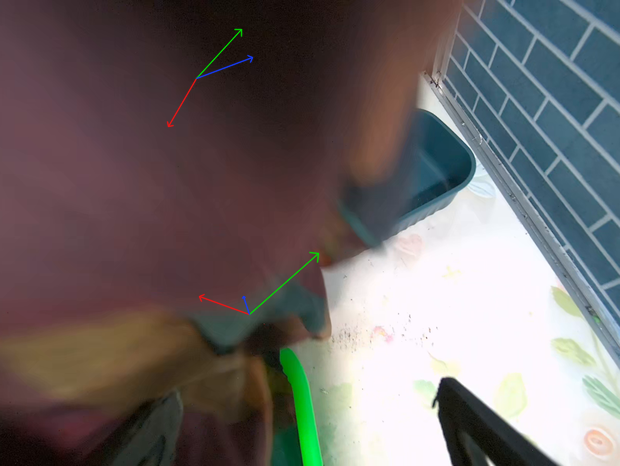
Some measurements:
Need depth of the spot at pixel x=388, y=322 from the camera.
35.9 cm
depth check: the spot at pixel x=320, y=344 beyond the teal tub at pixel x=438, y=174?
No
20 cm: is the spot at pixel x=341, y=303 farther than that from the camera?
Yes
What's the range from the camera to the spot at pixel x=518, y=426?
28.9 cm
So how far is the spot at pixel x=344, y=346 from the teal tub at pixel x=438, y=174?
30.2 cm
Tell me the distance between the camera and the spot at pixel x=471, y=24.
48.7 cm
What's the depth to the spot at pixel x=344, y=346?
35.5 cm
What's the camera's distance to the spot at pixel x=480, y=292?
35.8 cm
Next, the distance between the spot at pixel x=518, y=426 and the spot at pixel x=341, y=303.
23.1 cm
